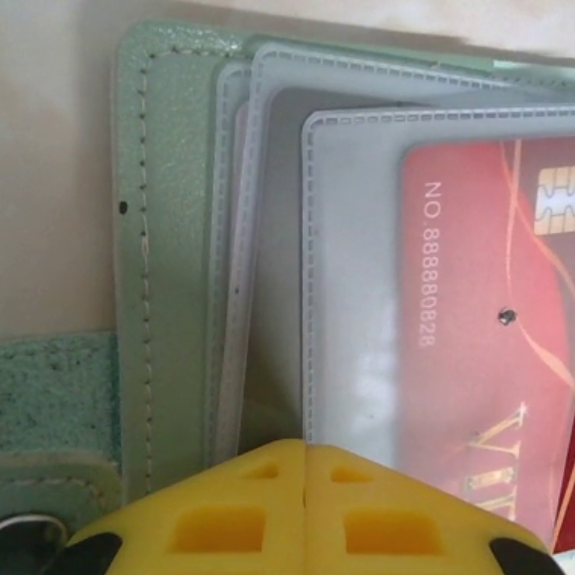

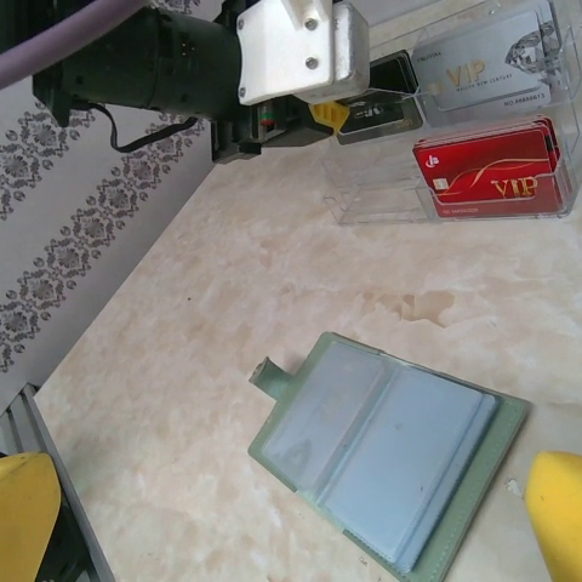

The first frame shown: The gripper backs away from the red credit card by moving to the left.
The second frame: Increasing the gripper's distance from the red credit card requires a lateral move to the left.
